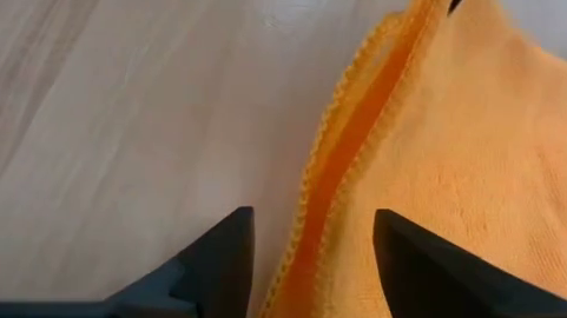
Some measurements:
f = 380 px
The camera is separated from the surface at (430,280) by 74 mm.
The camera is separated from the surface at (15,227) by 98 mm.
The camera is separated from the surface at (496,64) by 201 mm.
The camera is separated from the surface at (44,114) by 110 mm.
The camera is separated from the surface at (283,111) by 147 mm.
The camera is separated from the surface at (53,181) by 106 mm.
